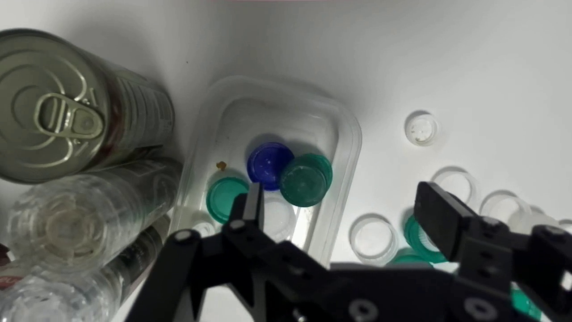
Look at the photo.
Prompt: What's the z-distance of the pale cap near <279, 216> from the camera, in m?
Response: 0.263

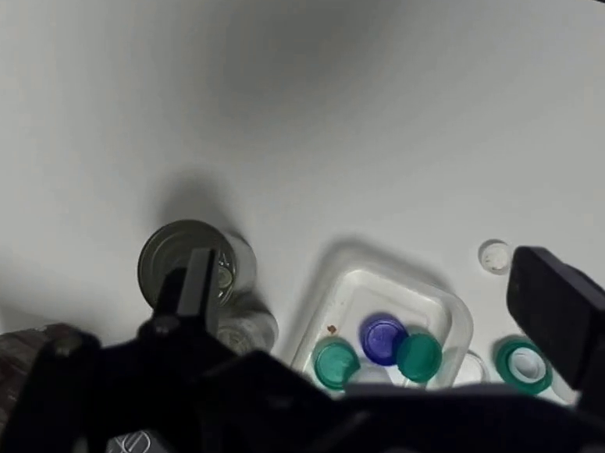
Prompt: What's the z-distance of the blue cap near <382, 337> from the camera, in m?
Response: 0.468

